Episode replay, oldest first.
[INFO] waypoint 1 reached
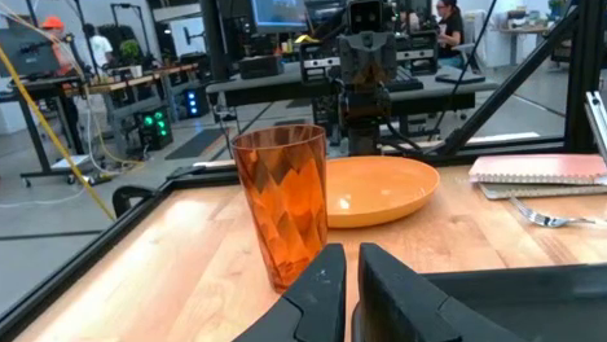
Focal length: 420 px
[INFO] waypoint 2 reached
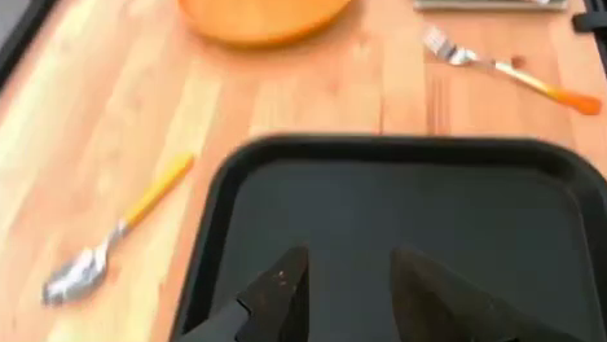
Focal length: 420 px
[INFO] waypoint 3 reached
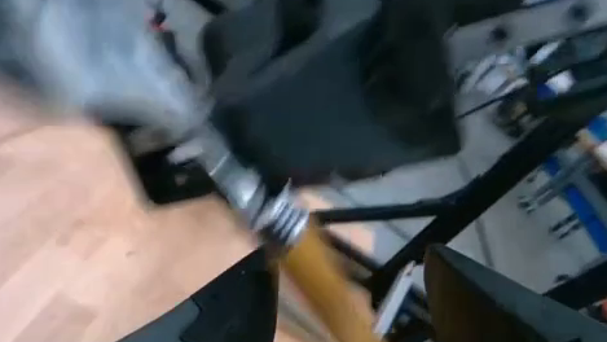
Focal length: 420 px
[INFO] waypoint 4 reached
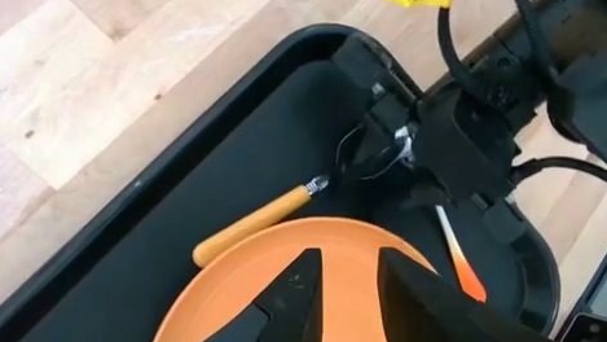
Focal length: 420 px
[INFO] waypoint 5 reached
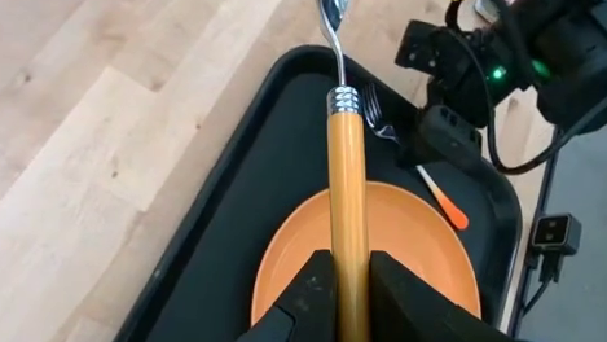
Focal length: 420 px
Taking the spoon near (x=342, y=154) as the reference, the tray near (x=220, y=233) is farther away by 0.27 m.
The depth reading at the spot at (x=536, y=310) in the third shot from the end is 0.07 m.
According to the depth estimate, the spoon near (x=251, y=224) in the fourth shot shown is 0.30 m from the camera.
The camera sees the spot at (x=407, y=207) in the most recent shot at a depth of 0.44 m.
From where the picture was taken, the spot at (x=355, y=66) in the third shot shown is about 0.11 m away.
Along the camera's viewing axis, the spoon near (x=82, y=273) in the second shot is 0.37 m out.
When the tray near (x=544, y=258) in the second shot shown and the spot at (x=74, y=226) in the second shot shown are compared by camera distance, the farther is the spot at (x=74, y=226) in the second shot shown.
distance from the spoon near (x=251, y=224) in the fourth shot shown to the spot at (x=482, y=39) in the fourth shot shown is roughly 0.29 m
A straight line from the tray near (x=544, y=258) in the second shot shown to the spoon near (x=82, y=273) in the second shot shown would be 0.40 m long.
